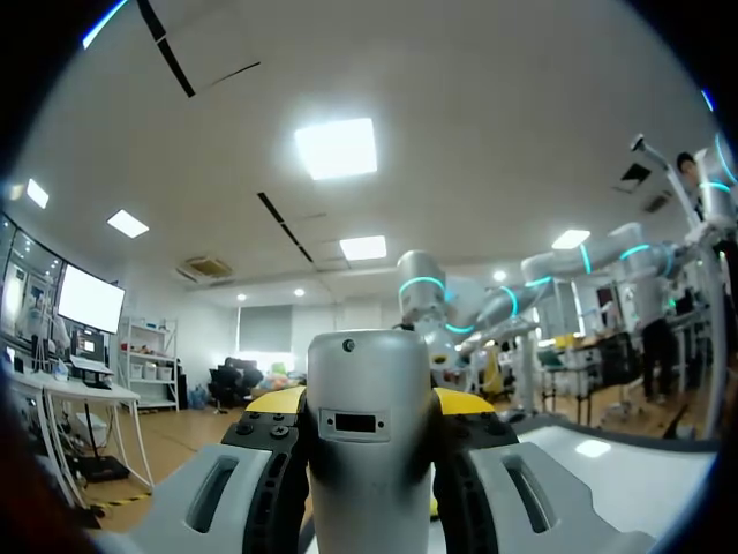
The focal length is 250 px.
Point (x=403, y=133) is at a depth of 66.0in.
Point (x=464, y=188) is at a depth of 91.9in.
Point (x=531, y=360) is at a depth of 75.5in.
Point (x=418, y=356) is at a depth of 3.4in.
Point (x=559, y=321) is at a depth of 149.5in.
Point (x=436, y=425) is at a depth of 3.2in.
